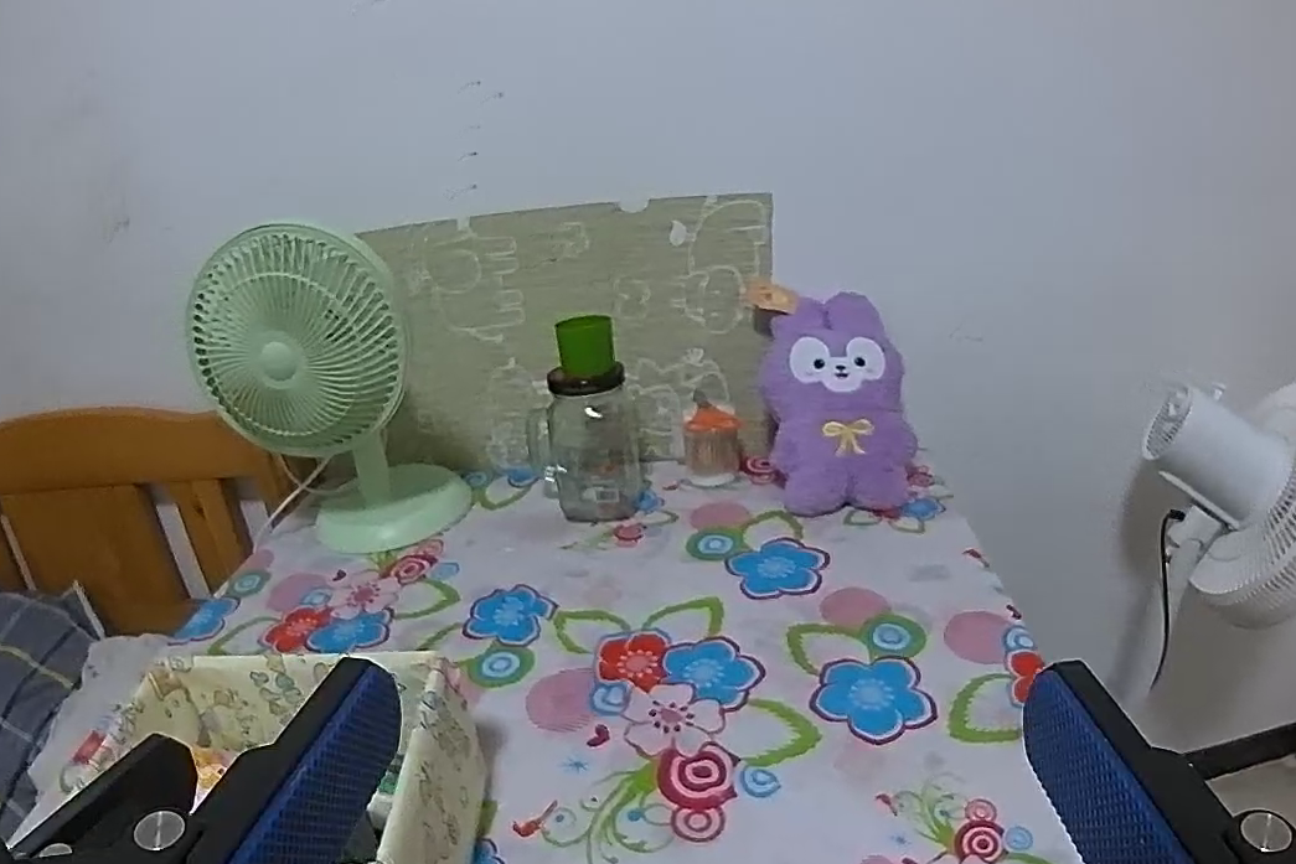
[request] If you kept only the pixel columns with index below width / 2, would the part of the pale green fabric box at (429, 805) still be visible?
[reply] Yes
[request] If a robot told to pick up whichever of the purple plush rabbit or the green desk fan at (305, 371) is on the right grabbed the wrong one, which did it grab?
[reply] The green desk fan
